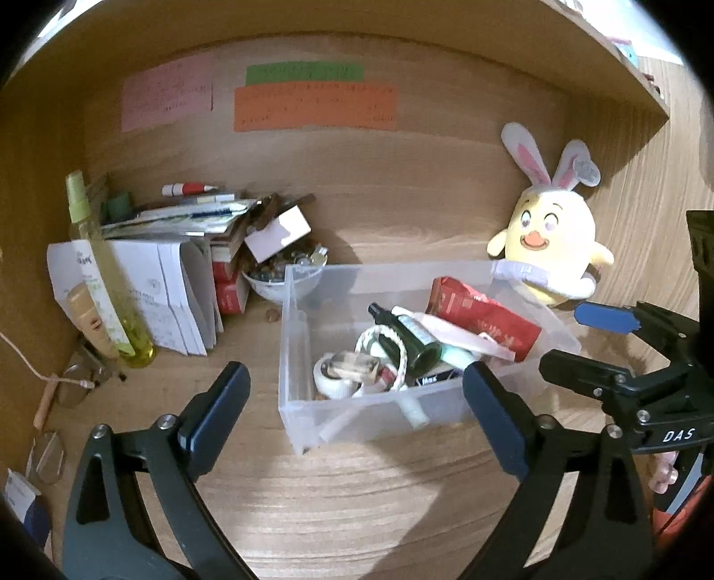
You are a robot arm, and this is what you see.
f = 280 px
range to the pink note at (166, 96): 22.7 cm
closest between the point at (471, 413) and the yellow plush chick at (554, 241): The point at (471, 413)
estimated depth of the green note at (305, 74): 25.8 cm
the yellow plush chick at (554, 241) → the point at (135, 278) length: 49.5 cm
closer to viewer the point at (135, 278) vs the orange note at (315, 108): The point at (135, 278)
the point at (238, 279) depth value: 29.7 cm
depth gap the point at (370, 233) vs the point at (454, 270): 8.9 cm
more remote of the point at (382, 144) and the point at (396, 438): The point at (382, 144)
